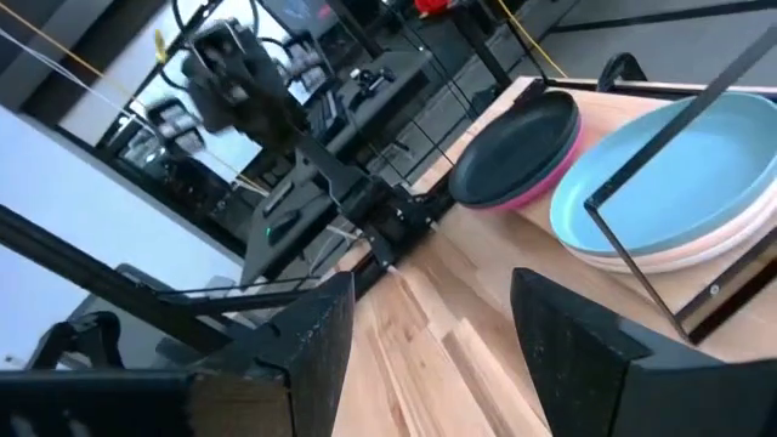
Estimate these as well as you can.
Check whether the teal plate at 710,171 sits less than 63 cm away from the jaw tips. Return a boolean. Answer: true
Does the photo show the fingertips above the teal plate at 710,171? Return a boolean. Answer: false
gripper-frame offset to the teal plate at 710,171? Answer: right 26.6 cm, then down 2.5 cm, then forward 23.9 cm
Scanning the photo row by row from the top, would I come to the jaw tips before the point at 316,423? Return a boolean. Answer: true
